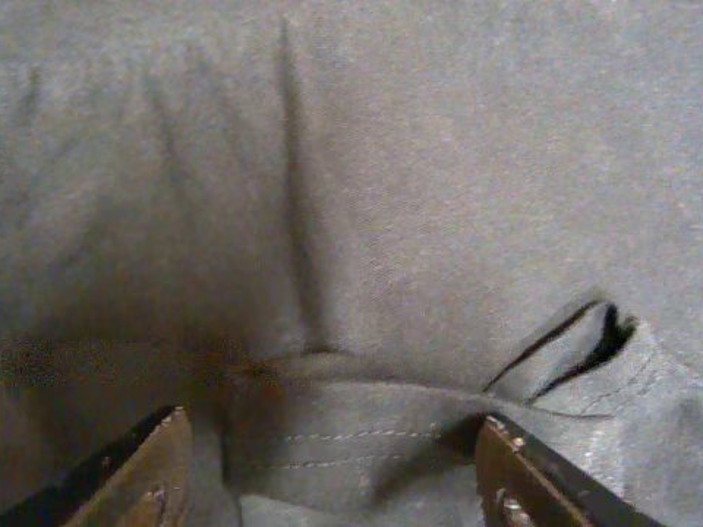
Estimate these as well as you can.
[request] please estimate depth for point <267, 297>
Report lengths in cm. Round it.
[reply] 12 cm
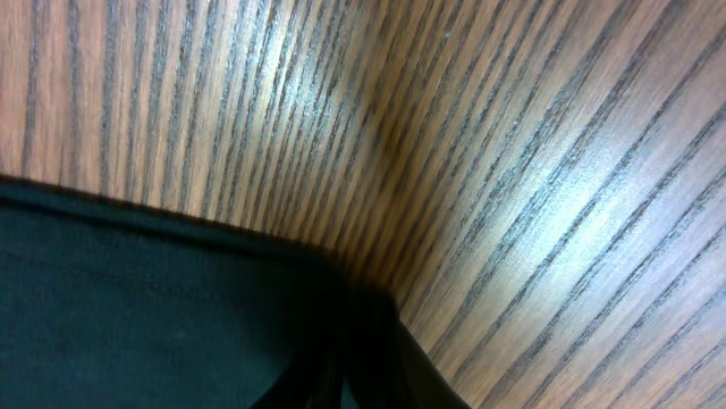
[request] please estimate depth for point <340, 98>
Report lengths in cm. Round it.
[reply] 7 cm
